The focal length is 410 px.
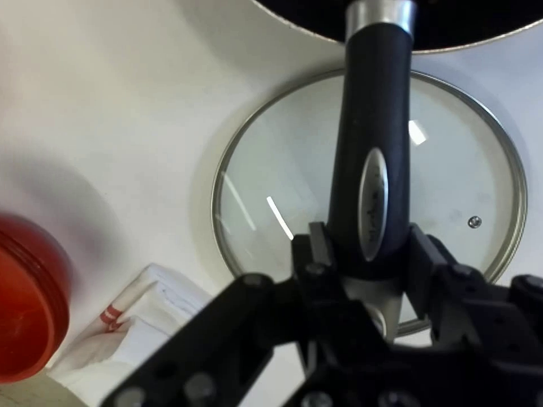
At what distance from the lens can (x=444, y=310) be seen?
120mm

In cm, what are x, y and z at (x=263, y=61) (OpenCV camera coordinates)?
(-0.5, -10.2, 29.7)

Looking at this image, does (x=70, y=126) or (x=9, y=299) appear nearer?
(x=70, y=126)

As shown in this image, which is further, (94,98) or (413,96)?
(94,98)

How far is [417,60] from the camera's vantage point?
284mm

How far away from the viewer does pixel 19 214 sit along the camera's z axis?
0.383 meters

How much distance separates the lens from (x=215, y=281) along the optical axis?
38.8 cm

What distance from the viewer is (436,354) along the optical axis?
0.313 feet

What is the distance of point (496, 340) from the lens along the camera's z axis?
0.090 metres

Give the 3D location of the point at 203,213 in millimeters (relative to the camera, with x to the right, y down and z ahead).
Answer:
(-58, 8, 359)

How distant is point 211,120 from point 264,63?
6.0cm

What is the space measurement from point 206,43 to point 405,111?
7.47 inches

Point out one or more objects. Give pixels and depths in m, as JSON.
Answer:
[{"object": "black ladle", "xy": [375, 118], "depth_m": 0.150}]

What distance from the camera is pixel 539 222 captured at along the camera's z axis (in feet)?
1.062

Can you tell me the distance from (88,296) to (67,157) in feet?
0.473

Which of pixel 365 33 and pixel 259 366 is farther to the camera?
pixel 365 33

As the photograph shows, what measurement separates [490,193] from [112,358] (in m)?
0.354

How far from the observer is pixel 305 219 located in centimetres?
34.6
